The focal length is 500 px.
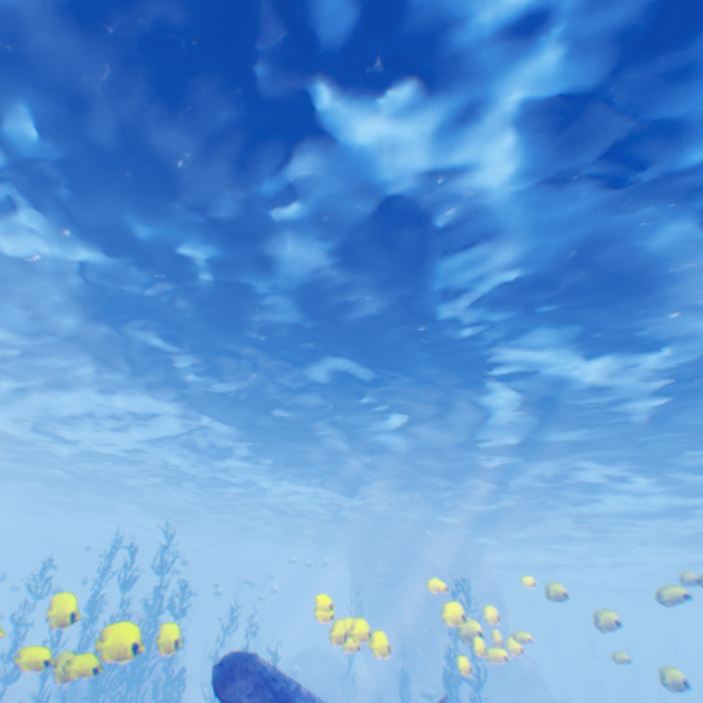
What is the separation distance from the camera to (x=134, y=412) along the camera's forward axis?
2147cm

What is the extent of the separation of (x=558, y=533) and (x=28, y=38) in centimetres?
3698

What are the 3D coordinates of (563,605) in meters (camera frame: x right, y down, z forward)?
(30.43, 37.23, 74.37)

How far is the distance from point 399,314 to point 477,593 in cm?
2905

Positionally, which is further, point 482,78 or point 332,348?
point 332,348

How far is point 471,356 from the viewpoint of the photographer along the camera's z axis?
15.3 meters

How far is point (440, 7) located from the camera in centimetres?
737

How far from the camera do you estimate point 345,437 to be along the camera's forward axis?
22027 mm

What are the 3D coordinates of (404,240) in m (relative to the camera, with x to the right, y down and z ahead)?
(1.09, -2.37, 11.30)

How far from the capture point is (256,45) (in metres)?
7.82

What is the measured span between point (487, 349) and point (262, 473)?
17.6 meters

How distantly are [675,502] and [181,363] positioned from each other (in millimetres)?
24630

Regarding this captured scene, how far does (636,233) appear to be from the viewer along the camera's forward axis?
10836 millimetres

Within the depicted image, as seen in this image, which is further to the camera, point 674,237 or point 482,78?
point 674,237

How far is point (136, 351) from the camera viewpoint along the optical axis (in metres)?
16.5

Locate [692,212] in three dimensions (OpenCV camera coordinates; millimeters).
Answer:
(6266, -2525, 10339)

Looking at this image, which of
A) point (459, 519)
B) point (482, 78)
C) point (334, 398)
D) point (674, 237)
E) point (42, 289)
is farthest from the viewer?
point (459, 519)

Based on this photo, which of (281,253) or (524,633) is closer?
(281,253)

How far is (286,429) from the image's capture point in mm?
21795

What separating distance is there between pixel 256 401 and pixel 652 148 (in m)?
14.4

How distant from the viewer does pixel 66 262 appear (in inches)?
493

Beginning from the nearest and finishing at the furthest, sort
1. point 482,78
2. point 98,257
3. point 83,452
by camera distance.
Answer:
point 482,78
point 98,257
point 83,452

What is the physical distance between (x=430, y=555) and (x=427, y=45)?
34.2m
